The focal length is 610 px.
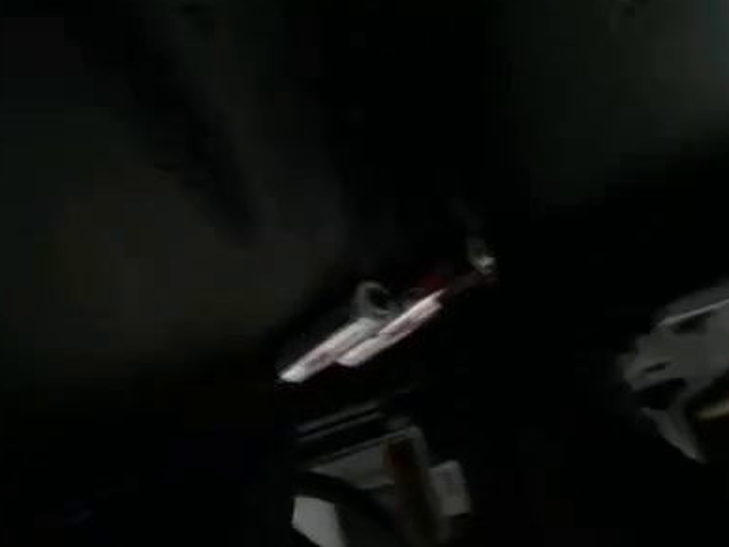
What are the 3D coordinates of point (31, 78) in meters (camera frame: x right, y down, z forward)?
(-0.033, -0.019, 0.059)

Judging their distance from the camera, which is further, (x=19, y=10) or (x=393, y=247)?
(x=393, y=247)

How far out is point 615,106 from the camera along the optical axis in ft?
0.312

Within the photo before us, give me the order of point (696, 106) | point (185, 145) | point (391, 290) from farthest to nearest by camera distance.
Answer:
1. point (391, 290)
2. point (696, 106)
3. point (185, 145)

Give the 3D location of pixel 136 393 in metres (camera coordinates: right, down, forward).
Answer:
(-0.055, 0.029, 0.144)

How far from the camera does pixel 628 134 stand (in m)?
0.103

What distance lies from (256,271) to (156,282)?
1.7cm

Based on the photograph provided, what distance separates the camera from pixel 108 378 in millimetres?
132

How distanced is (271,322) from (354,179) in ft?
0.160

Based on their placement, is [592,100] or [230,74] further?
[592,100]

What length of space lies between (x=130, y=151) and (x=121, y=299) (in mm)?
38

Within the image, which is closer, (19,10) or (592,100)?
(19,10)

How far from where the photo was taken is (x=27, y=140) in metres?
0.066

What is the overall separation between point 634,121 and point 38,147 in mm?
87

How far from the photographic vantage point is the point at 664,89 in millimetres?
95

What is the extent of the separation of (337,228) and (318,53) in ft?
0.126

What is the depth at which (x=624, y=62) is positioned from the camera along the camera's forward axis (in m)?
0.086

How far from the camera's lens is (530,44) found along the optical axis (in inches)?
3.06

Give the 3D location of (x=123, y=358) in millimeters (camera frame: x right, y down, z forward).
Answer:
(-50, 17, 124)

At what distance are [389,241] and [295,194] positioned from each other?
1.05 inches

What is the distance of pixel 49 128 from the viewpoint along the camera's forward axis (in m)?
0.065

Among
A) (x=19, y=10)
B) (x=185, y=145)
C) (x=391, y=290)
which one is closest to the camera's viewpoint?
(x=19, y=10)

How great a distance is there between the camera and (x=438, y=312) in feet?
0.458
